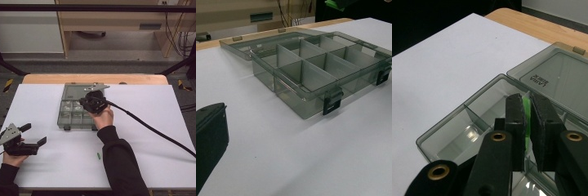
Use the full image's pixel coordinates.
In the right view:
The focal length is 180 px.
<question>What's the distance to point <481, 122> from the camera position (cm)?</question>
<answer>I'd estimate 20.1 centimeters.</answer>
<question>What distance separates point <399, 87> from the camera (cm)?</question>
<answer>Roughly 32.1 centimeters from the viewpoint.</answer>
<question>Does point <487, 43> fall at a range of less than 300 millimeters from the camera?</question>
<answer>No</answer>
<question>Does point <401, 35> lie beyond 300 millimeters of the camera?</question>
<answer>Yes</answer>
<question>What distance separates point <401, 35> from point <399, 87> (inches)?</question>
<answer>My estimate is 23.0 inches.</answer>
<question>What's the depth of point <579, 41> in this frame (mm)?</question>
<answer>It's 341 millimeters away.</answer>
